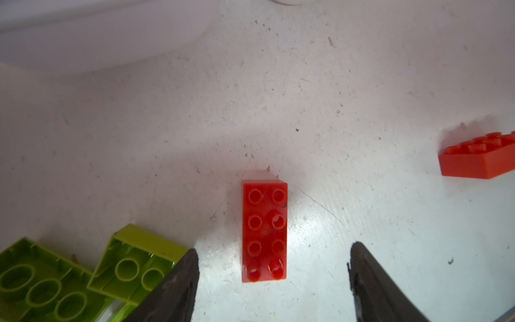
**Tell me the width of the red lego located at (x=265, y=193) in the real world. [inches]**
Probably around 1.2 inches.

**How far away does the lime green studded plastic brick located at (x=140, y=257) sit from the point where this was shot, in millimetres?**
Roughly 112 millimetres.

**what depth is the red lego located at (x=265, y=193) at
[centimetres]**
Maybe 12.4 centimetres.

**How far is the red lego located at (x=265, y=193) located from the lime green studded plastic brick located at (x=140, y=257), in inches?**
approx 3.4 inches

